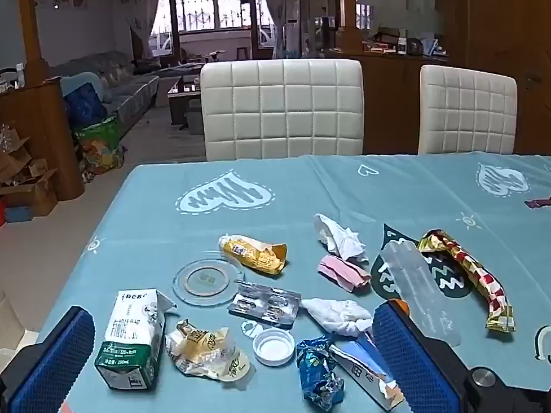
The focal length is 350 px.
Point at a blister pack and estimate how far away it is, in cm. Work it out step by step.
Position in the image: (265, 303)
Edge pixels: (233, 297), (297, 312)
Span in pixels = sqrt((297 - 233)^2 + (312 - 297)^2) = 66 px
True span: about 7.4 cm
Distance from the camera = focal length * true span / span in pixels = 350 * 7.4 / 66 = 39.2 cm
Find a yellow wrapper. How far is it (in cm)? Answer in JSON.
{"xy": [254, 255], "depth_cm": 42.0}
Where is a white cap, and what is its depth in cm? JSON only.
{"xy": [273, 345], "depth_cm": 32.2}
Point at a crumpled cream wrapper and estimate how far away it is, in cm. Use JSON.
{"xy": [205, 350], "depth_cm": 29.9}
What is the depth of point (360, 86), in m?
0.758
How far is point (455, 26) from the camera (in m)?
1.706
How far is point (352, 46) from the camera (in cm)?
188.1
